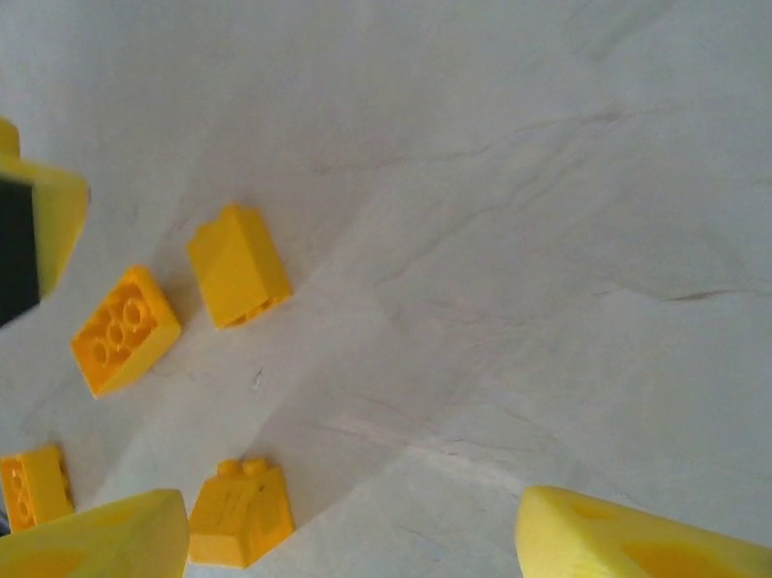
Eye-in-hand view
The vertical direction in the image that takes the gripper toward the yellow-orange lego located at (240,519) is down.
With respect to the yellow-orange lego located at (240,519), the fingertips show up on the right side of the frame.
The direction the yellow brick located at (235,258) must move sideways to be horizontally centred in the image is right.
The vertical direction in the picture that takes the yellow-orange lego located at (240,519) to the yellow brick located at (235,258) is up.
